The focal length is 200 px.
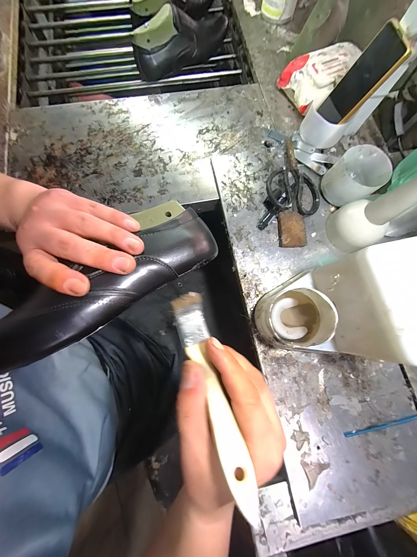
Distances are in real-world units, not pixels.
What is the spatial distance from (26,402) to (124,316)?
0.222 metres

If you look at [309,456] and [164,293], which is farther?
[164,293]

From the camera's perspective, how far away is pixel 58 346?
0.483 ft

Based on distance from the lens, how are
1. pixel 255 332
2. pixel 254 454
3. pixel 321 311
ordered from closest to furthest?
pixel 254 454 < pixel 321 311 < pixel 255 332

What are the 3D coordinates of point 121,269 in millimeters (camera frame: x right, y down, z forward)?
(-71, -7, 161)

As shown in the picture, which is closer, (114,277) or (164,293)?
(114,277)

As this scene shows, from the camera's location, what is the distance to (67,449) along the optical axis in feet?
0.776

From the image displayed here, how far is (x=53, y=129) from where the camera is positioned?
0.437 metres

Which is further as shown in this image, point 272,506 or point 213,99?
point 213,99

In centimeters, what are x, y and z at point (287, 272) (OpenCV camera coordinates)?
(14.9, -1.1, 37.2)

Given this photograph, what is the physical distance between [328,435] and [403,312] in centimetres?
24.4

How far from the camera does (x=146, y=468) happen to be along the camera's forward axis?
0.895 m

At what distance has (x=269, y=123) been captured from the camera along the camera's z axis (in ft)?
1.497

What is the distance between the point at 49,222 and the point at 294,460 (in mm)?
454

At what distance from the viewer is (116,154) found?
0.420 meters

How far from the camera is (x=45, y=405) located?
243 millimetres

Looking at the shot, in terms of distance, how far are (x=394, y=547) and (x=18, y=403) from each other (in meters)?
0.606

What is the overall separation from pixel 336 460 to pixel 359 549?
18.8cm

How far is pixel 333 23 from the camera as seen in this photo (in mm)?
466

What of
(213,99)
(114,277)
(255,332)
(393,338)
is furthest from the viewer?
(213,99)

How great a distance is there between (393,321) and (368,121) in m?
0.514

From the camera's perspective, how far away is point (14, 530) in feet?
0.543

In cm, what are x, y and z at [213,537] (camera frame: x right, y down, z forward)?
(0.4, 20.4, 15.5)
